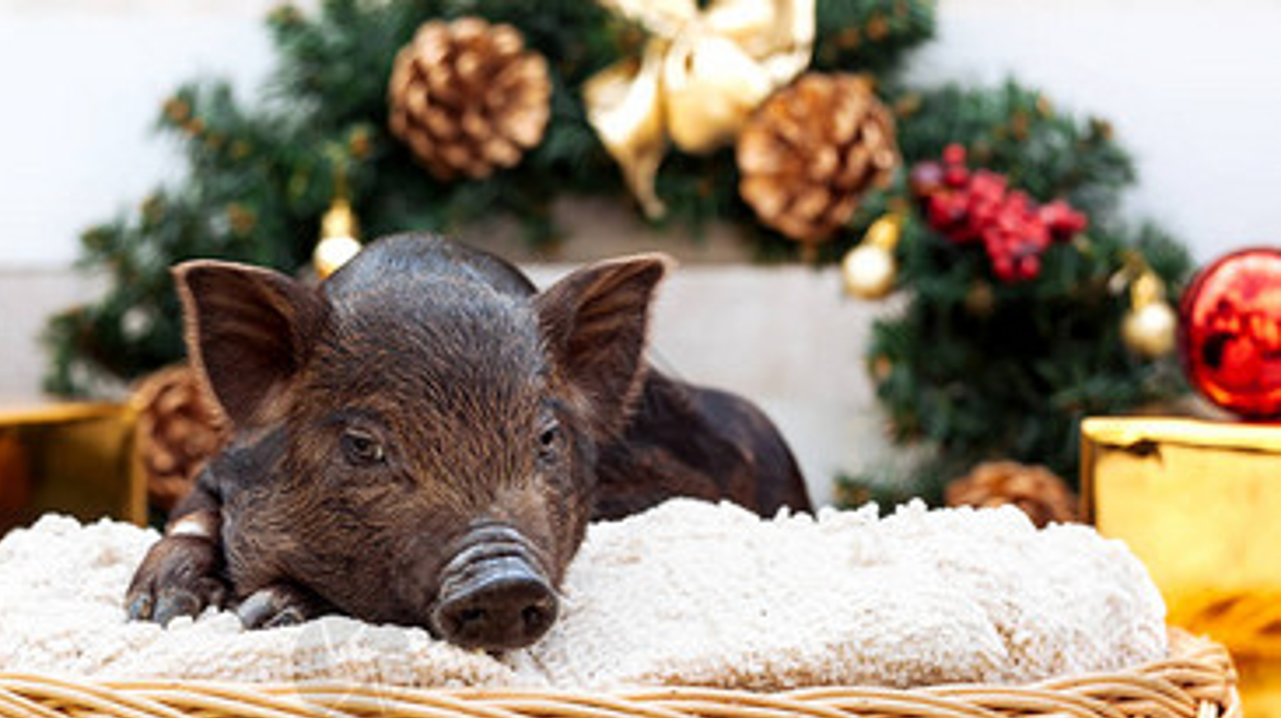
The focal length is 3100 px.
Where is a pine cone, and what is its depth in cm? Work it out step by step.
Pixel: (817, 155)
Endpoints: (764, 222), (869, 82)
Apparent size = sqrt((869 - 764)^2 + (222 - 82)^2) = 175 px
Real size ≈ 8.0 cm
Depth = focal length * real size / apparent size = 3100 * 8.0 / 175 = 141.7 cm
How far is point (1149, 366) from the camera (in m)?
1.405
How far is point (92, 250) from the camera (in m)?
1.486
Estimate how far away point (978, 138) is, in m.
1.435
